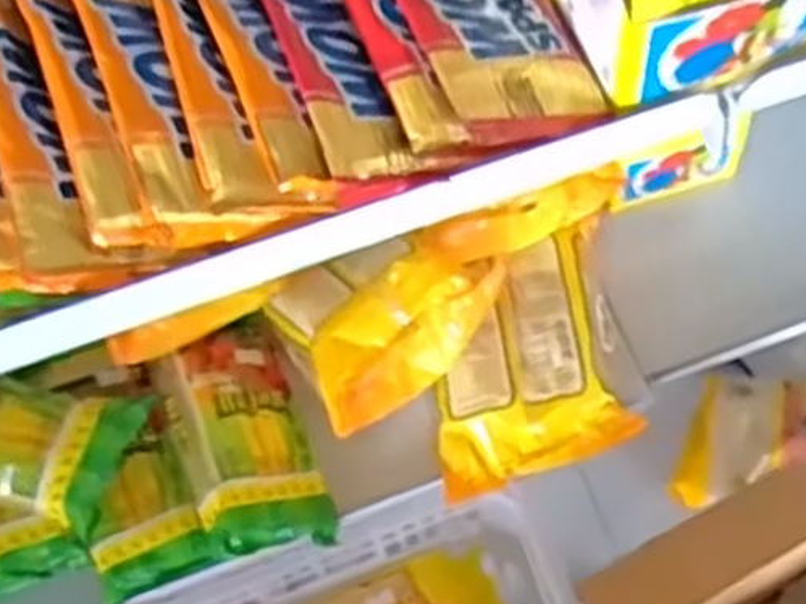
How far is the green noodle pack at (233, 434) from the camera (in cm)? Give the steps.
Edge pixels: (203, 338), (281, 544)
Physical size: about 15.1 cm
Apparent size = sqrt((281 - 203)^2 + (544 - 338)^2) = 220 px
Focal length: about 1150 px
Depth = focal length * physical size / apparent size = 1150 * 15.1 / 220 = 78.9 cm
